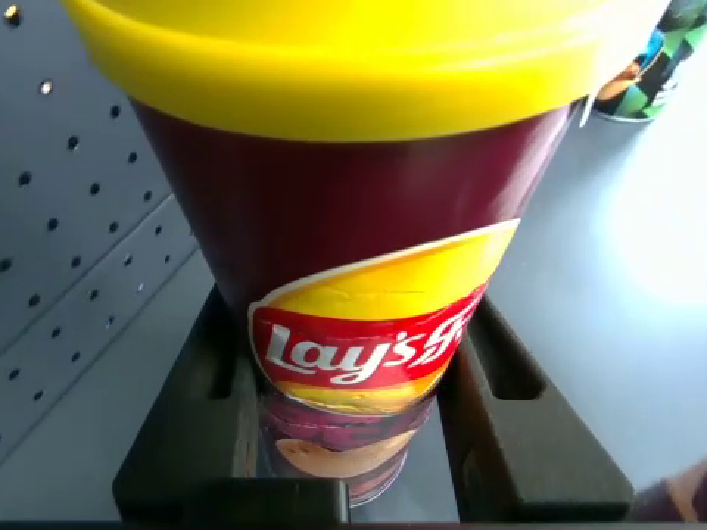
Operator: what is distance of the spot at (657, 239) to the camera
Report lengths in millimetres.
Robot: About 329 millimetres.
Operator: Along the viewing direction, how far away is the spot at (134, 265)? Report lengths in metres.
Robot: About 0.262 metres.
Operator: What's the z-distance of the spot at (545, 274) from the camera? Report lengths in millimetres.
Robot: About 306 millimetres.
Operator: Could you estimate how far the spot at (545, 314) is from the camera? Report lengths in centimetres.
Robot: About 28.5 centimetres.
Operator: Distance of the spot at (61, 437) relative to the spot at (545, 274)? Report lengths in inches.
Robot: About 11.3 inches.
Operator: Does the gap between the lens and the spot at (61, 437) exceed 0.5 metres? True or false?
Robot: False.
